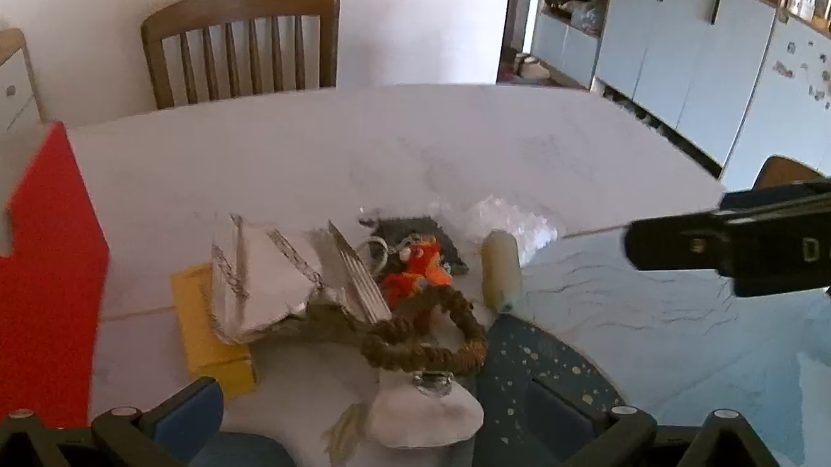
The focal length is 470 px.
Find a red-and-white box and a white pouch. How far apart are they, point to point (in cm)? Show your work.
Red-and-white box: pixel (34, 301), depth ~ 17.6 cm
White pouch: pixel (423, 413), depth ~ 19.8 cm
Offset in the image plane ~ 18.4 cm
Depth offset = 19.8 - 17.6 = 2.2 cm
Distance = sqrt(offset in the image plane**2 + depth offset**2) = sqrt(18.4**2 + 2.2**2) = 18.5 cm
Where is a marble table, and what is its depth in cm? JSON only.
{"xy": [379, 145], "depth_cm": 41.8}
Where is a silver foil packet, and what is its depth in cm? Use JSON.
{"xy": [266, 283], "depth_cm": 22.9}
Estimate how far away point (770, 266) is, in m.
0.099
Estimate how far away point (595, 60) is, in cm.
225.2
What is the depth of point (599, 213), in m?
0.358
